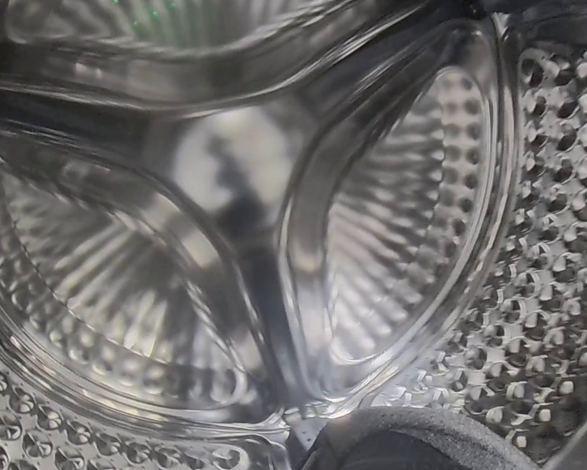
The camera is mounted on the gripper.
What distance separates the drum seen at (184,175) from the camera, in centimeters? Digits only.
21.3
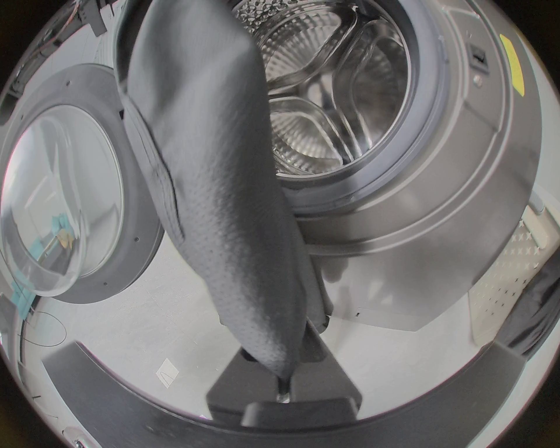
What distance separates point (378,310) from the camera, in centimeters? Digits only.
23.3
